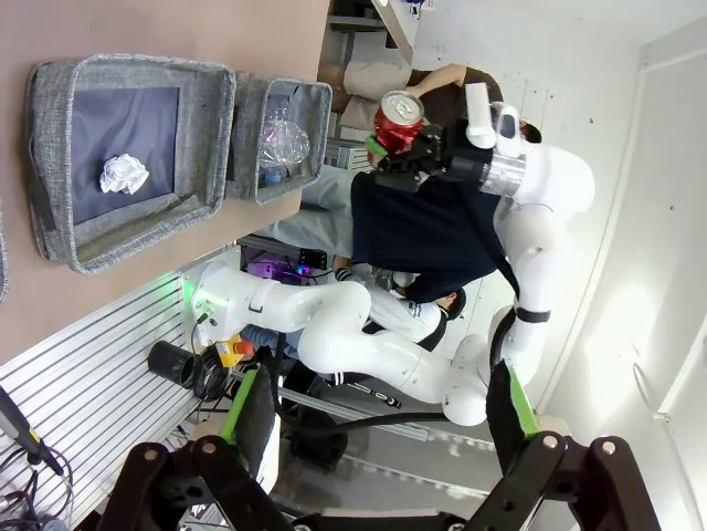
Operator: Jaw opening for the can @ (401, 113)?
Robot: 6 centimetres
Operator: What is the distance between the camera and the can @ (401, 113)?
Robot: 46 centimetres
